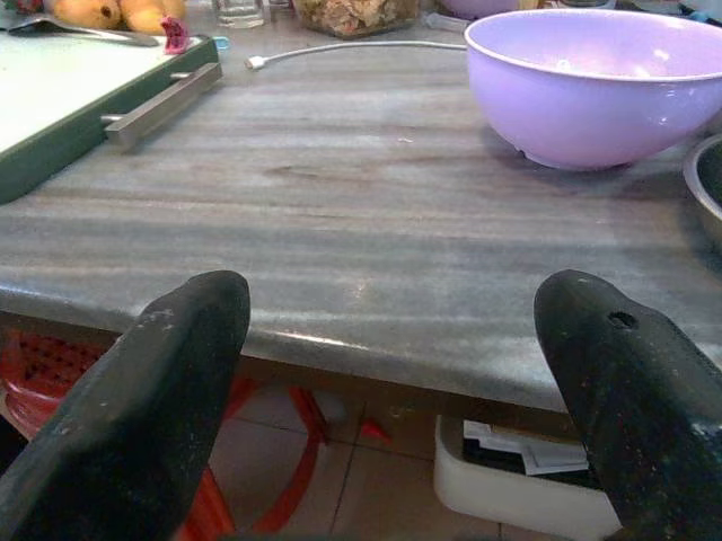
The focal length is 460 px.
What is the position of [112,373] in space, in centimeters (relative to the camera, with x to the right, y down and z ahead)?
(-3.4, 1.4, 6.2)

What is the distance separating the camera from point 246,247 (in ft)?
0.698

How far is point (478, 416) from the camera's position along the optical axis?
17.1 centimetres

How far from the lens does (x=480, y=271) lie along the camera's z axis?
195 millimetres

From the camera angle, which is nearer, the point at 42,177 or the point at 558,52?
the point at 42,177

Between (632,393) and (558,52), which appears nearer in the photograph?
(632,393)

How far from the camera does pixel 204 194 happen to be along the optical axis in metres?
0.249

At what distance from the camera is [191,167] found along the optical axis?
273mm

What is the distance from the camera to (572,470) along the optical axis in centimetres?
60.7

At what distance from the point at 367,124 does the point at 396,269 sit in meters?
0.154

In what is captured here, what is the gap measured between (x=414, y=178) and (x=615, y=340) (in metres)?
0.194

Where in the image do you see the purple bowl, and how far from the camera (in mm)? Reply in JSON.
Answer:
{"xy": [592, 80], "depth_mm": 192}

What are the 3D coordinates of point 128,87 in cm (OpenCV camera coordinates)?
(-16.7, -13.1, 32.5)

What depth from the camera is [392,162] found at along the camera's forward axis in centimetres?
27.0

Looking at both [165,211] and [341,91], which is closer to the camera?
[165,211]

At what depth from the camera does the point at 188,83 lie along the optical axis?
34.2cm

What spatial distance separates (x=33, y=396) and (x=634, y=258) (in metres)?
0.553

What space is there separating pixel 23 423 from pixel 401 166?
0.521m
